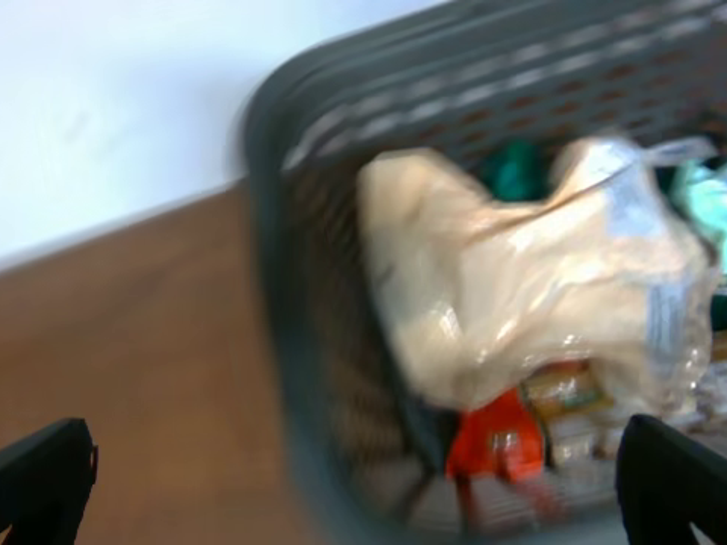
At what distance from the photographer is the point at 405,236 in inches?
14.18

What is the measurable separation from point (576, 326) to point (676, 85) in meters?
0.227

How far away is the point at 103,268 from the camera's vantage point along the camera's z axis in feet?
2.007

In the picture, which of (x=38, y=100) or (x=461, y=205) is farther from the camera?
(x=38, y=100)

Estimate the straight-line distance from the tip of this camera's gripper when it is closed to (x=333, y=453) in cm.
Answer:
14.7

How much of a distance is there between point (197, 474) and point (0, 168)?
15.69 inches

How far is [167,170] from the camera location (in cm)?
58.1

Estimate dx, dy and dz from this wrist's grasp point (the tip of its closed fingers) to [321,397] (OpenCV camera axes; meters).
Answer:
(-0.013, 0.029, 0.152)

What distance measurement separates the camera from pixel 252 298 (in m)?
0.565

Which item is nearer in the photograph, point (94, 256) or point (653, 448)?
point (653, 448)

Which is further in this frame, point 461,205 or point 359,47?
point 461,205

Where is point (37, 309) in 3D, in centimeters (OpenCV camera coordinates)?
(-42.2, 4.8, 60.3)

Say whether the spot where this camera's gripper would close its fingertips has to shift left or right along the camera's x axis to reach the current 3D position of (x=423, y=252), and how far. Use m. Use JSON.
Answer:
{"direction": "right", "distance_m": 0.050}

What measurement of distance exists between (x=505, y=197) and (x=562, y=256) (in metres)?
0.073

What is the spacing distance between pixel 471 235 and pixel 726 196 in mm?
182

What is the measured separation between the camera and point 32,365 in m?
0.572

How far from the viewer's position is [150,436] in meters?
0.517

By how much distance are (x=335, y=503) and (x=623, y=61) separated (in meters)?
0.376

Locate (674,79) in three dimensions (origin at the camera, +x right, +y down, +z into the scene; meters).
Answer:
(0.250, -0.156, 0.413)

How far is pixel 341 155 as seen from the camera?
0.372 meters

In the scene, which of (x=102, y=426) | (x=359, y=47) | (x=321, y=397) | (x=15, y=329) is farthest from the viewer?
(x=15, y=329)

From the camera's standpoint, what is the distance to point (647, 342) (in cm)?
35.4

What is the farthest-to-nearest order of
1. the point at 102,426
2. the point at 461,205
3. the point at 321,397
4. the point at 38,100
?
1. the point at 102,426
2. the point at 38,100
3. the point at 461,205
4. the point at 321,397

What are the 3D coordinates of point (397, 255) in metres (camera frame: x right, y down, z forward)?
(0.024, -0.013, 0.362)

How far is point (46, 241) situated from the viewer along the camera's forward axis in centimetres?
62.9

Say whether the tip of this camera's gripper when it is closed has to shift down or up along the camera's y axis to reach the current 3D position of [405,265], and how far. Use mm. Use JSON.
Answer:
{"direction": "up", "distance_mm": 39}

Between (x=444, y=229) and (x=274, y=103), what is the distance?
0.144 m
